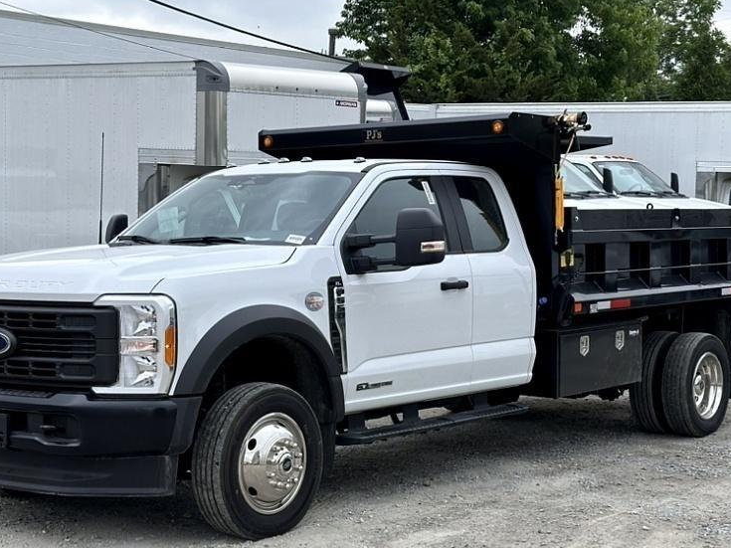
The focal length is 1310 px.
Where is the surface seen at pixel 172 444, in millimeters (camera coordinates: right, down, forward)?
(-916, 807, 6202)

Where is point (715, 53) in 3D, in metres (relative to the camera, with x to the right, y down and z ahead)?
(11.37, -7.17, 42.68)

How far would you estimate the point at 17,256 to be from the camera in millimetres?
7083

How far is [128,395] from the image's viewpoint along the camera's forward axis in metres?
6.19

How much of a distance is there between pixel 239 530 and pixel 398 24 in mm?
32419

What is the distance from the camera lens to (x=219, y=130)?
12742 millimetres

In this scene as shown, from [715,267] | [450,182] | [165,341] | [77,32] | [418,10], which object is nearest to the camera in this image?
[165,341]

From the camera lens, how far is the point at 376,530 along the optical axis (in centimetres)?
680

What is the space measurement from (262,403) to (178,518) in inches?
39.5

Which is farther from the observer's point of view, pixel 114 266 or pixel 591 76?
pixel 591 76

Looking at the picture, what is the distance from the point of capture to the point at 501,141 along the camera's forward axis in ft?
26.9

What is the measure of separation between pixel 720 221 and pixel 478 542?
175 inches

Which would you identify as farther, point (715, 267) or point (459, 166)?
point (715, 267)

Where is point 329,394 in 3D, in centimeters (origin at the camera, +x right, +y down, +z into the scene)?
(-19, 65, 704)

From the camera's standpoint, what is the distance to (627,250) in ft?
30.0

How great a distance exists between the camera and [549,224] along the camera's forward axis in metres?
8.51

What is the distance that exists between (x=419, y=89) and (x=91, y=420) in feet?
99.6

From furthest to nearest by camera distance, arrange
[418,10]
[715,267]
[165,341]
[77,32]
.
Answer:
1. [418,10]
2. [77,32]
3. [715,267]
4. [165,341]

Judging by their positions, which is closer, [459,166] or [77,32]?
[459,166]

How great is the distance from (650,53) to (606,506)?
119 ft

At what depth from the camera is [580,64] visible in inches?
1584

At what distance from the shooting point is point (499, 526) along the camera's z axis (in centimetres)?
690

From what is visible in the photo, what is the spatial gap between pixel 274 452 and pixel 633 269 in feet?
12.1
